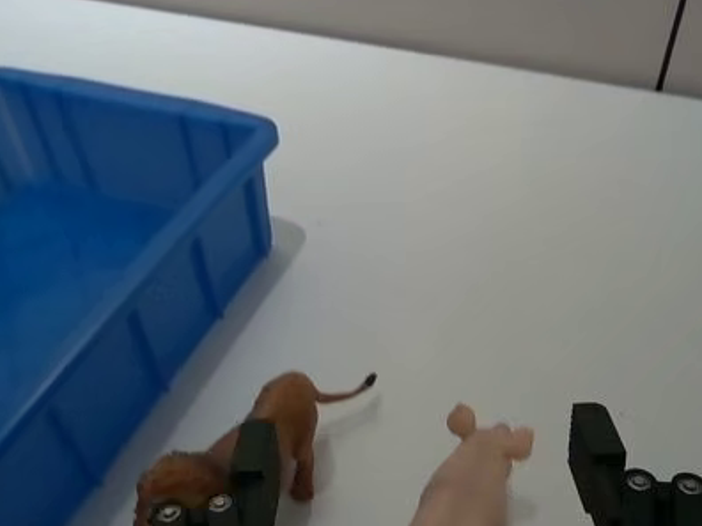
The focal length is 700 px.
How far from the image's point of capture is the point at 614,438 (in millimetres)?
159

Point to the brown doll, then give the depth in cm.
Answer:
(291, 409), 24.3 cm

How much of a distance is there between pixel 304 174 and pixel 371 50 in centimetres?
17.3

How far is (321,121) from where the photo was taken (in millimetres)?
472

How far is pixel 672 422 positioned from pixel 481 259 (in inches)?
4.94

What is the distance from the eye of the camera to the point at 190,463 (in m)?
0.20

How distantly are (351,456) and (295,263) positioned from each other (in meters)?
0.12

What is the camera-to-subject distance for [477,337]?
32.6 cm

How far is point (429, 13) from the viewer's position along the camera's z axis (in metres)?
0.53

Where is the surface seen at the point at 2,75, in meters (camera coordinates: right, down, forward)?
(-0.183, -0.100, 0.380)

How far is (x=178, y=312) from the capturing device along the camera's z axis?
0.30m

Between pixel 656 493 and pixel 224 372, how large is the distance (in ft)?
0.69

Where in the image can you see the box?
(109, 94)

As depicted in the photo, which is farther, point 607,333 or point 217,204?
point 607,333

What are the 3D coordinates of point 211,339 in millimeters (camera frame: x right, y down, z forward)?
(-64, 35, 331)

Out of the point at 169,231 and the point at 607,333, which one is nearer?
the point at 169,231

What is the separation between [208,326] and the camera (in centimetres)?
33.2

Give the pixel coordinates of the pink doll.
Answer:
[461, 502]

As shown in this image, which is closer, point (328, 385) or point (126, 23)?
point (328, 385)

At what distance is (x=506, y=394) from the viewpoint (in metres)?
0.30
